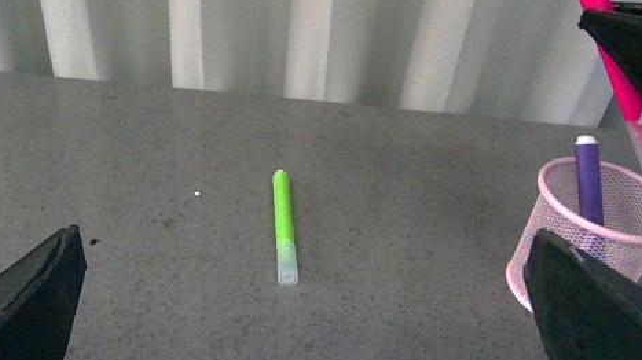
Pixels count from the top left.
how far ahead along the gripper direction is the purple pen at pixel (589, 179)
25.2 cm

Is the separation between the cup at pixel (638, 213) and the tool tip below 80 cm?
yep

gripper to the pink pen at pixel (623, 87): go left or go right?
right

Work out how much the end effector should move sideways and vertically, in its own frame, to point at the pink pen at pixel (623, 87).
right 21.0 cm and down 6.5 cm

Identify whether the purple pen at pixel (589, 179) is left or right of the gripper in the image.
right

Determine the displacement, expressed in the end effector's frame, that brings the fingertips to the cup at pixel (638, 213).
right 27.6 cm, down 17.9 cm and forward 23.9 cm

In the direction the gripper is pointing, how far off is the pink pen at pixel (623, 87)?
21.3 cm

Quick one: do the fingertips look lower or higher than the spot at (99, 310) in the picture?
higher

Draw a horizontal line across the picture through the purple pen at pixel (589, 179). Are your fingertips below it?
yep

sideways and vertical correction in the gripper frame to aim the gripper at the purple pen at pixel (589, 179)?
right 24.0 cm and down 15.8 cm

